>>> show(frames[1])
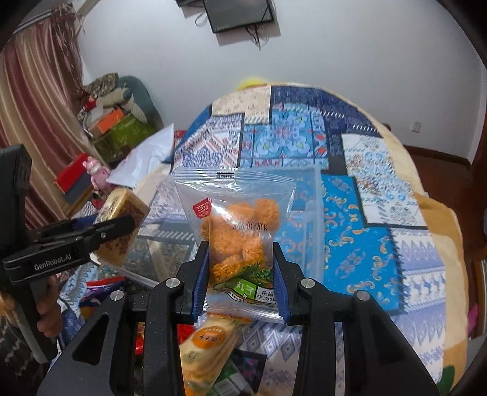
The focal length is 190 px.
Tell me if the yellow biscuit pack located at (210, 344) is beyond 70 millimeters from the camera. yes
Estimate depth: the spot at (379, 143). about 318 millimeters
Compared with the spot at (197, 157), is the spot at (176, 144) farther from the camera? yes
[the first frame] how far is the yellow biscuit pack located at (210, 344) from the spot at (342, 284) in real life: about 144 millimeters
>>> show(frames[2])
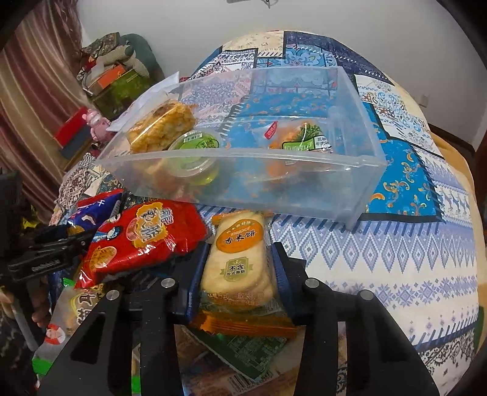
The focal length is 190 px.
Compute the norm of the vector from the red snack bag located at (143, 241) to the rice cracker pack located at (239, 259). about 79 millimeters
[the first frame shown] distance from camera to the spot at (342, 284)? about 166 millimeters
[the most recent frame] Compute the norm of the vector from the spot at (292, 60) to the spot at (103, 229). about 467 millimeters
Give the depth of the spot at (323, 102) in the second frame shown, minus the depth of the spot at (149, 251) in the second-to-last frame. -65 millimeters
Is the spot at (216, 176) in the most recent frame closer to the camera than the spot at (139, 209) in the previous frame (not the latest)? yes
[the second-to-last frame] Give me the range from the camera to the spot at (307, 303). about 66 millimeters
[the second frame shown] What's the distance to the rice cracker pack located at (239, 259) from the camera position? about 97 millimeters
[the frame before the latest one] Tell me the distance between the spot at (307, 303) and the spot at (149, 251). about 266 millimeters
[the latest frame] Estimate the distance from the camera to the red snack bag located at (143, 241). about 129 millimeters
